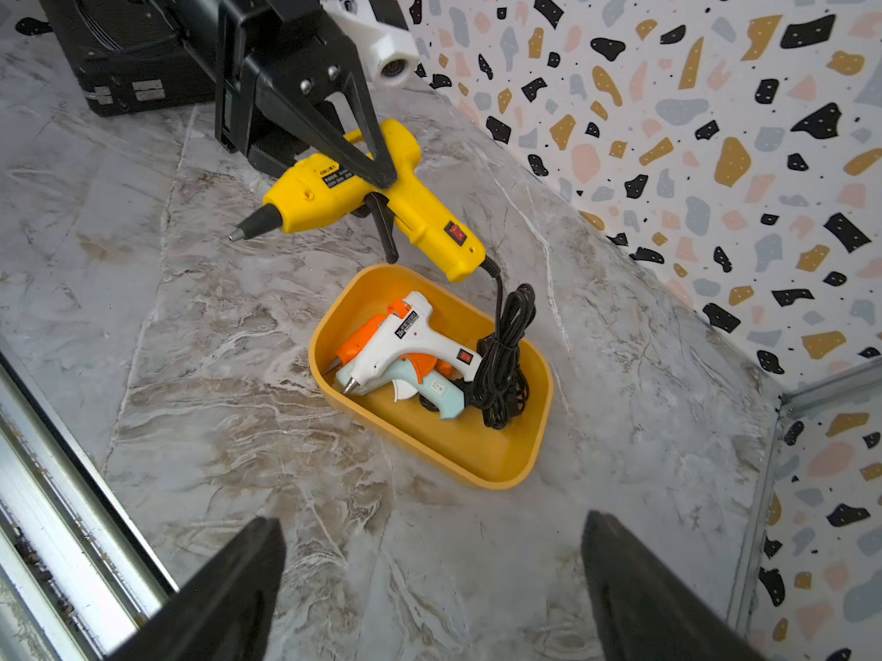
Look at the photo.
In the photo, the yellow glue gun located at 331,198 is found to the left of the gripper.
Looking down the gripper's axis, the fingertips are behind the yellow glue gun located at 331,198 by 16.3cm.
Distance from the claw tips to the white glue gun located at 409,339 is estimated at 29.2cm.
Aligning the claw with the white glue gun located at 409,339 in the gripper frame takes 2.8cm to the left and 10.6cm down.
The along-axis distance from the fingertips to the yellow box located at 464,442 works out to 26.2cm.
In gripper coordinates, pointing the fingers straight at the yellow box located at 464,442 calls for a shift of 2.9cm to the right and 22.3cm down.
